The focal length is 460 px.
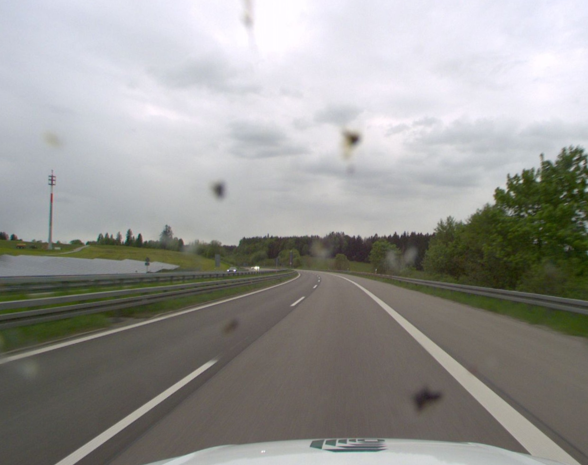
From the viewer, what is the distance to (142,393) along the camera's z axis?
5843mm

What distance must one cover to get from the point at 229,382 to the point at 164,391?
0.83m

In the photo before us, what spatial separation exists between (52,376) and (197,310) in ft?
36.9

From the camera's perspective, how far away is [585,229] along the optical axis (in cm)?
2723

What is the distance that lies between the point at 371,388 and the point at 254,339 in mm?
4749

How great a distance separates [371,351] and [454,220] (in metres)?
50.1

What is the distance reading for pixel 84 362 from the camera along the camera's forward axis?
8.12 meters

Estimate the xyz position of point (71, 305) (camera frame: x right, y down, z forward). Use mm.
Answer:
(-5612, 1879, 12270)

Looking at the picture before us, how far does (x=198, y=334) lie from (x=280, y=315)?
4.54 meters

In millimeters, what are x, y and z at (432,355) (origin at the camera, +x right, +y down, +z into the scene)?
(2397, 2080, 7527)

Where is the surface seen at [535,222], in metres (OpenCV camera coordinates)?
(18.22, -0.70, 32.86)

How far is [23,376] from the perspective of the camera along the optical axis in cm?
717

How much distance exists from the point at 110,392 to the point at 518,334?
26.9 ft

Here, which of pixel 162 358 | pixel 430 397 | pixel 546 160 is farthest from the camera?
pixel 546 160

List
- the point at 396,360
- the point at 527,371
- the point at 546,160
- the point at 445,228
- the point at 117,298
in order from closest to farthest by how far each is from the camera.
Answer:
1. the point at 527,371
2. the point at 396,360
3. the point at 117,298
4. the point at 546,160
5. the point at 445,228

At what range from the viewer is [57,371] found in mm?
7422

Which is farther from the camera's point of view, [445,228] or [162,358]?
[445,228]

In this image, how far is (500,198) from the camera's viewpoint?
106ft

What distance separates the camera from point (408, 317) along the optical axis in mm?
13447

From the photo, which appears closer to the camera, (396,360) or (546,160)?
(396,360)

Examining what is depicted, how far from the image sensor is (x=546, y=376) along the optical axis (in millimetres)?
5760

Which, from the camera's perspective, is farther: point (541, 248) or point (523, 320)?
point (541, 248)

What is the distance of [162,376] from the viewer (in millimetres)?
6749
